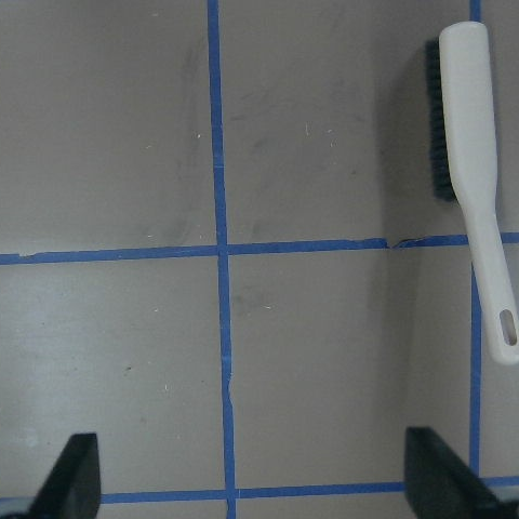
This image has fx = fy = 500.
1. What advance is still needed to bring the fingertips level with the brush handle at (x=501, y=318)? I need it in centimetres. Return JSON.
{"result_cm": 23.9}
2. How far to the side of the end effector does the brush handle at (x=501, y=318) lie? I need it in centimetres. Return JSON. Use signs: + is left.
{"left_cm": -21.6}
